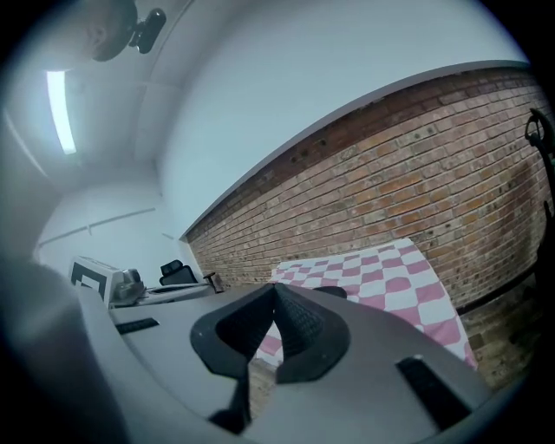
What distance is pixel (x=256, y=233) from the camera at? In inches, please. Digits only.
41.6
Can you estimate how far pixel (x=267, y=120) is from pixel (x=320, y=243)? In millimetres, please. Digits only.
770
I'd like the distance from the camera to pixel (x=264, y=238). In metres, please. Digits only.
1.021
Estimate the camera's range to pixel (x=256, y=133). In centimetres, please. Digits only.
67.4
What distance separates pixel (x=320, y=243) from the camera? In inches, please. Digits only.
30.5
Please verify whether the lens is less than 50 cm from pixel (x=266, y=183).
No
